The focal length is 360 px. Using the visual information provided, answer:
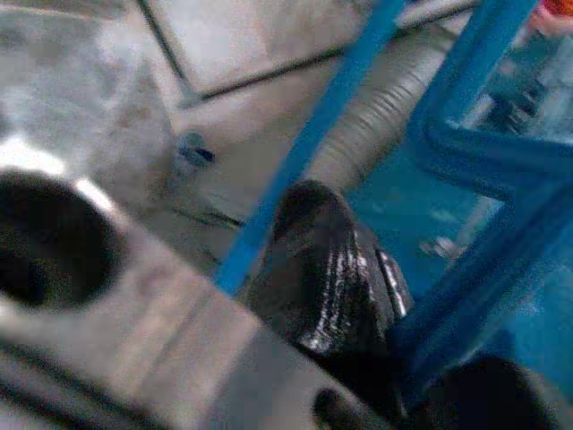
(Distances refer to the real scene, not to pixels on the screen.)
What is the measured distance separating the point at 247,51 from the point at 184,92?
0.18 m

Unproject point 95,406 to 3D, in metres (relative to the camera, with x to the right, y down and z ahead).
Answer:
(-0.025, 0.025, 0.047)

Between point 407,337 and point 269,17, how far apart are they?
3.029ft

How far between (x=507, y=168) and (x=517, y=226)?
1.0cm

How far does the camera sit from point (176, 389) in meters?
0.05

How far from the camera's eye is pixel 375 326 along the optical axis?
6.0 cm

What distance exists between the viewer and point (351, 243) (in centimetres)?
7.0

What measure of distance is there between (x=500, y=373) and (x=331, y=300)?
2.6 cm

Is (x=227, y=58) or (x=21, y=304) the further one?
(x=227, y=58)

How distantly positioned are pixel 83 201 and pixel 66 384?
2.4 cm

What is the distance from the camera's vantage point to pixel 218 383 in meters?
0.05

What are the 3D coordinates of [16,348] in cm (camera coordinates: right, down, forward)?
(-3.3, 1.7, 4.5)

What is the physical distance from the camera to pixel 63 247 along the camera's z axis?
4.8cm

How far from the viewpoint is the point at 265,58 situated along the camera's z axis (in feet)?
2.70

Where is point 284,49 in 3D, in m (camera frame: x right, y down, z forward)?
(-0.006, -0.373, 0.840)

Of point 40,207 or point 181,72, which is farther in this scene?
point 181,72

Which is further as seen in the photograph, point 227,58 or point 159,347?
point 227,58

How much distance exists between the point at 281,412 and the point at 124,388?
2.1 centimetres

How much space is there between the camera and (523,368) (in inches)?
1.91

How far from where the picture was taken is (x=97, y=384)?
0.05 m

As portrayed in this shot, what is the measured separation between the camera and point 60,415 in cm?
4.8
